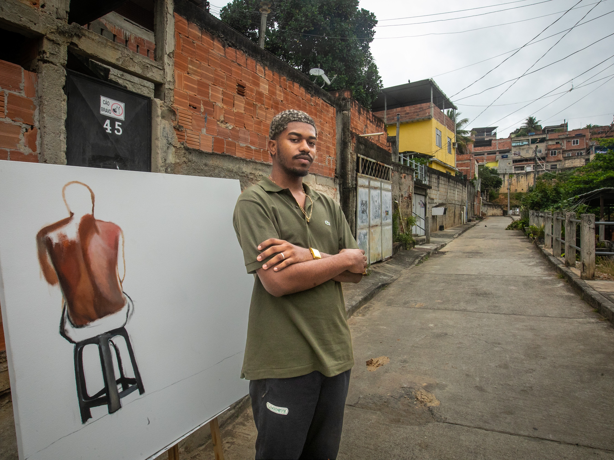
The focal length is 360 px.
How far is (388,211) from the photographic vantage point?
32.0 ft

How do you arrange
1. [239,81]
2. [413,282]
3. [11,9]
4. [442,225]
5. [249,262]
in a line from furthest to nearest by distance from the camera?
[442,225] > [413,282] > [239,81] > [11,9] > [249,262]

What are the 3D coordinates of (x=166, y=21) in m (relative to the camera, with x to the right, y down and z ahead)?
(-1.20, -1.78, 3.05)

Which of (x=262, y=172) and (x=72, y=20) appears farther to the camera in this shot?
(x=262, y=172)

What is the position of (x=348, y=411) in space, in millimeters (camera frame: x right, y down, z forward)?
(311, 1370, 2743)

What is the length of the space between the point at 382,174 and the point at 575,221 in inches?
165

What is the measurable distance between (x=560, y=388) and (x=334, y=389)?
2602 mm

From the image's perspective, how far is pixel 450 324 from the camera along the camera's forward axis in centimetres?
477

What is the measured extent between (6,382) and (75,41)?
6.92 ft

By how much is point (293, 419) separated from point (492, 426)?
1.87 metres

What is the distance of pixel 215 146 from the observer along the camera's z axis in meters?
3.62

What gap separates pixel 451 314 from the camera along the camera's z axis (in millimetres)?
5238

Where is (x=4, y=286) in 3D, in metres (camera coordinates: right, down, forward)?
(-0.92, 0.17, 1.08)

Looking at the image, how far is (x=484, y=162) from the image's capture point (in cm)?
5267

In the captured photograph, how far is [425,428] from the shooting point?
8.19 feet

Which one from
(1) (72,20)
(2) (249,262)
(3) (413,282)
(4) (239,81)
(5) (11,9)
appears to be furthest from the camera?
(3) (413,282)

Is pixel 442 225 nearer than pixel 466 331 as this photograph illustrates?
No

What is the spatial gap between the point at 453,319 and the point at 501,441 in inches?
108

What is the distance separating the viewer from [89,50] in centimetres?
239

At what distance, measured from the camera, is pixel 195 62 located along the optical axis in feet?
11.2

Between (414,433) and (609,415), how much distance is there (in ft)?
4.57

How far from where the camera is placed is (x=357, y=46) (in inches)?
639

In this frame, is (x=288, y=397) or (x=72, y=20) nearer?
(x=288, y=397)
